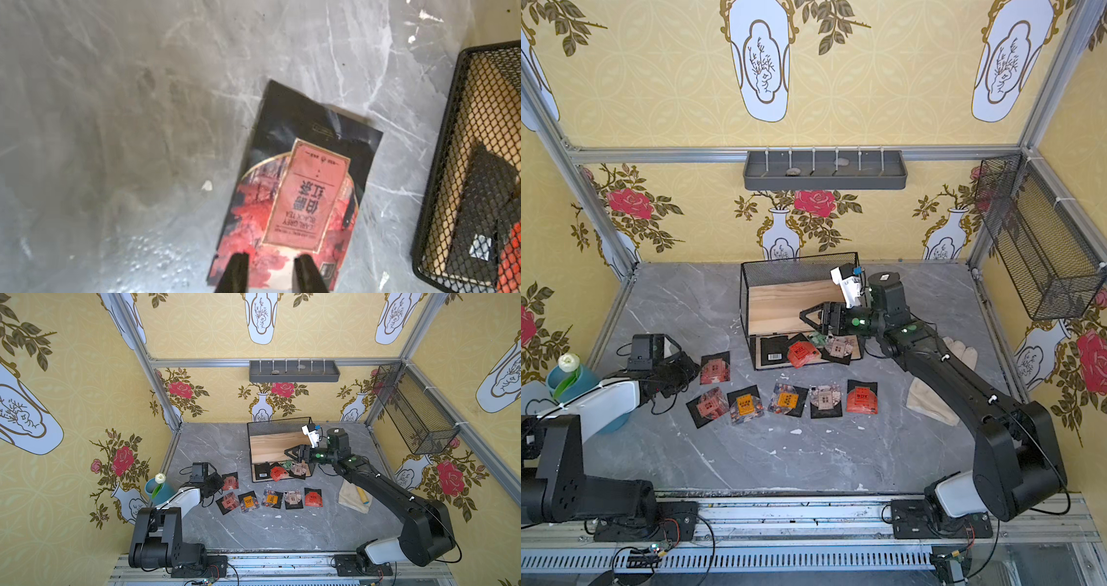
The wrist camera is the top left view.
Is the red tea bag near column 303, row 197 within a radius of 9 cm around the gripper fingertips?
yep
